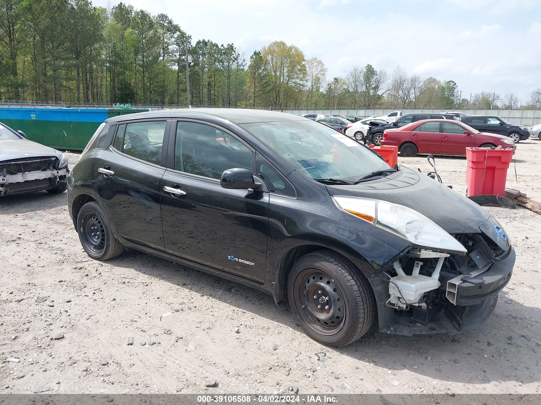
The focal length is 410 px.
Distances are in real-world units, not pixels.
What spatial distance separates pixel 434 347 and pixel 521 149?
20244 mm

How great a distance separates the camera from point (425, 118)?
1881 centimetres

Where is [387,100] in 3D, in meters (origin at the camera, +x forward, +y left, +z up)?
(71.38, -20.53, 18.01)

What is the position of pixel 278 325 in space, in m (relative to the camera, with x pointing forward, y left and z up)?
(3.50, -0.07, -1.06)

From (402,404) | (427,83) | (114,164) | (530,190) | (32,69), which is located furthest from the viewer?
(427,83)

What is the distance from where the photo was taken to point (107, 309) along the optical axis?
149 inches

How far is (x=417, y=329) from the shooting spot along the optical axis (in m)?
2.88

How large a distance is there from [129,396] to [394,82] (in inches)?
2908

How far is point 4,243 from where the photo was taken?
564 centimetres

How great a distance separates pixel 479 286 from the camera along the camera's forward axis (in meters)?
2.73

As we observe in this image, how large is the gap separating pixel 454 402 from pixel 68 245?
494 centimetres

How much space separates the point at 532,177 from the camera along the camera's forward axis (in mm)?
11453

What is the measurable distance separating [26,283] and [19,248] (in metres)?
1.33

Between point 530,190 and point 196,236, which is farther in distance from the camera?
point 530,190

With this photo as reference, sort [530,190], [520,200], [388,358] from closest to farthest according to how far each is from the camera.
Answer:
[388,358] < [520,200] < [530,190]

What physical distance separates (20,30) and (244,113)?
5953cm

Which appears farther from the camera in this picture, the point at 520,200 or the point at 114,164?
the point at 520,200

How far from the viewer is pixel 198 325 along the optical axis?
3510mm

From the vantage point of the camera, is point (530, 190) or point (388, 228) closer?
point (388, 228)

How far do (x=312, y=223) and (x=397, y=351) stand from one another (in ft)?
3.94

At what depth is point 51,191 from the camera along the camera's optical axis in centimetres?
880

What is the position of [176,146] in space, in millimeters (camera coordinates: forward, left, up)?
(3955, 918, 550)

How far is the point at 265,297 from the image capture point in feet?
13.2
